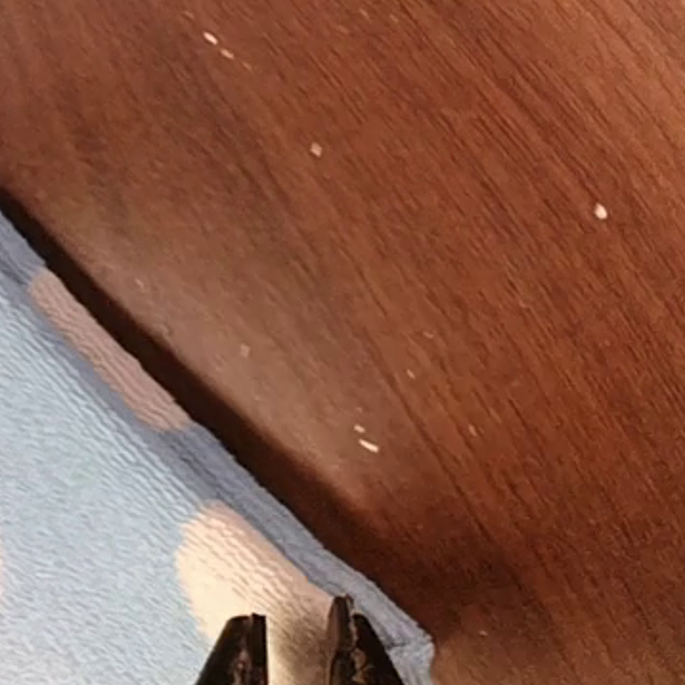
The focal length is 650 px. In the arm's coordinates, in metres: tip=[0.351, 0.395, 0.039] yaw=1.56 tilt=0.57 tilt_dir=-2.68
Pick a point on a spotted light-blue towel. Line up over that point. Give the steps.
Spotted light-blue towel: at (23, 548)
Spot straight below the gripper: (313, 620)
Error right in the image ≈ -0.066 m
Error up in the image ≈ 0.003 m
Image right, in the arm's axes = (cos(yaw), sin(yaw)) = (cos(1.56), sin(1.56)) = (0.011, 1.000)
Image up, in the arm's axes = (-sin(yaw), cos(yaw)) = (-1.000, 0.011)
Move = error right · image right + error up · image up = -0.066 · (0.011, 1.000) + 0.003 · (-1.000, 0.011) = (-0.004, -0.066) m
Goal = tip + move = (0.351, 0.395) + (-0.004, -0.066) = (0.347, 0.329) m
Length of the move = √((-0.004)² + (-0.066)²) = 0.066 m
Lined up already (within 0.02 m)? 0.066 ≥ 0.02, so no
